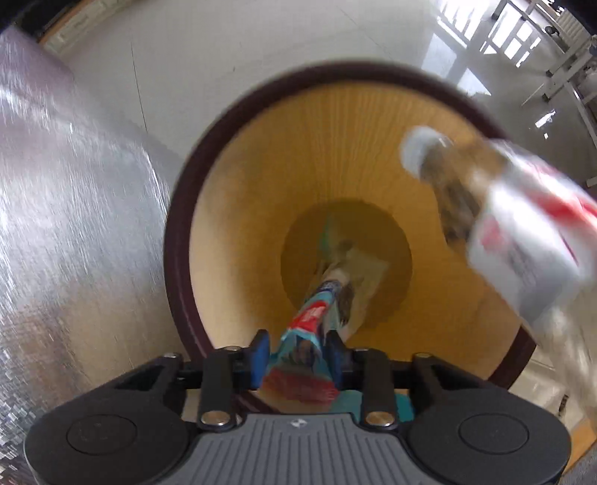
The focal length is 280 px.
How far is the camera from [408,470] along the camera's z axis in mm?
47

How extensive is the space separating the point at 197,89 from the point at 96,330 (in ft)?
2.377

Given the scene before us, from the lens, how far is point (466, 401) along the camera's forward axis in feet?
0.202

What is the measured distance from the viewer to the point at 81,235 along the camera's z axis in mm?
201

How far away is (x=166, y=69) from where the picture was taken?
2.105 feet

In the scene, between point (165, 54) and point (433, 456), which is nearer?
point (433, 456)

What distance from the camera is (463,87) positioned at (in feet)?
1.822

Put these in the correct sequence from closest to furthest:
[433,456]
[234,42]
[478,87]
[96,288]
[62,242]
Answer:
[433,456], [62,242], [96,288], [478,87], [234,42]

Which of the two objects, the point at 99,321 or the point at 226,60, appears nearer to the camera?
the point at 99,321

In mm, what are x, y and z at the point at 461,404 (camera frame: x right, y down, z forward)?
(45, 37, 61)

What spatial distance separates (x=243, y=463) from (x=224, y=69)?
2.844 feet

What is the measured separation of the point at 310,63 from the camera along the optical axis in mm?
597

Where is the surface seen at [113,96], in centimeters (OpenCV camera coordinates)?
(-63.6, -61.1, 66.3)

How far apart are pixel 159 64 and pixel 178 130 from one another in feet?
1.126

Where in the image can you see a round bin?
(179, 261)

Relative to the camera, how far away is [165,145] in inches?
24.32

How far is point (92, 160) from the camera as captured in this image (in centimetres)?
25.1

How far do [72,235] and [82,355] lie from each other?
10.7 centimetres
